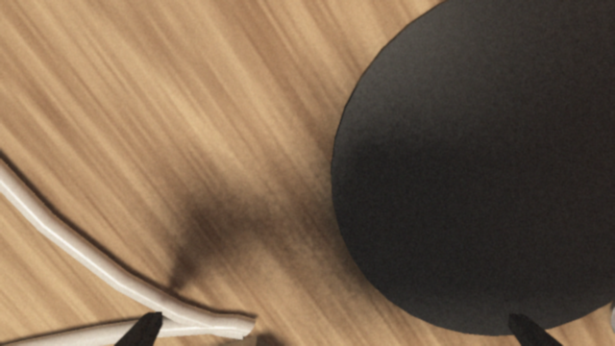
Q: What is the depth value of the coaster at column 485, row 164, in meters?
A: about 0.139 meters
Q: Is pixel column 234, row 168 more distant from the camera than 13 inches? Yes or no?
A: no
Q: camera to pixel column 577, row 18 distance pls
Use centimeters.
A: about 12.8 centimeters
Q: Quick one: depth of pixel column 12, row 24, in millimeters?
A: about 131 millimeters
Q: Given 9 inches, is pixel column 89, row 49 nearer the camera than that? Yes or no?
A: yes
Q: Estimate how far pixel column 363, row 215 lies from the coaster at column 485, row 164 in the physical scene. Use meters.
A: about 0.036 meters
